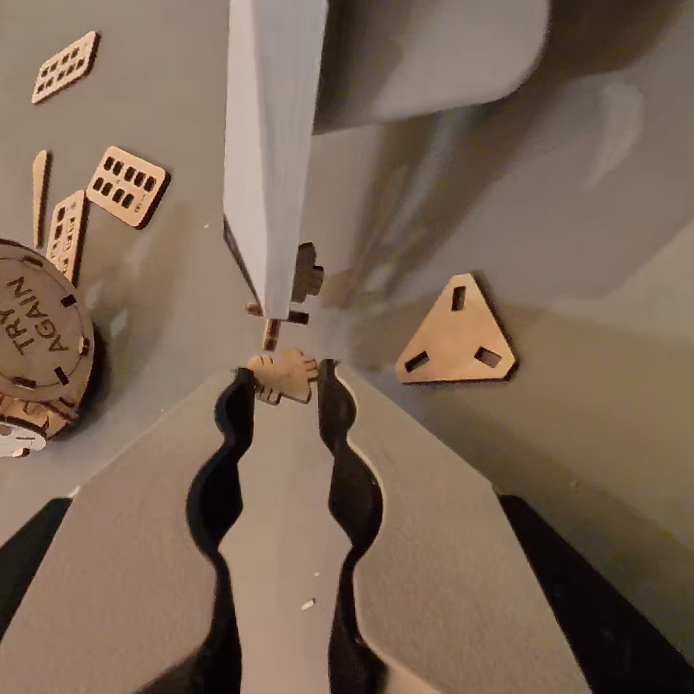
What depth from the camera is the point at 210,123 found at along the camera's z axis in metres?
0.248

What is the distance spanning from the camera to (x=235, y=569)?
16.6 cm

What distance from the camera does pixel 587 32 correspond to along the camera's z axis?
166mm

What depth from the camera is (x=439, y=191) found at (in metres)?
0.174

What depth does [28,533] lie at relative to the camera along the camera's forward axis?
0.082 metres

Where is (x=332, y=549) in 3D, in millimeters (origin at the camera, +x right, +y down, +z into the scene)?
(-4, 52, 151)

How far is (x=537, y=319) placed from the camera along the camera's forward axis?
5.72 inches

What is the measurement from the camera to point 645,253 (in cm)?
13.7

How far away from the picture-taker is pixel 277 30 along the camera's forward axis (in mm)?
111

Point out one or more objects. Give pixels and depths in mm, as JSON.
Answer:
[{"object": "grey table", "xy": [680, 420], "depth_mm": 121}, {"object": "wooden triangle plate", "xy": [458, 340], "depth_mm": 150}, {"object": "small notched wooden peg", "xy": [284, 376], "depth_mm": 151}]
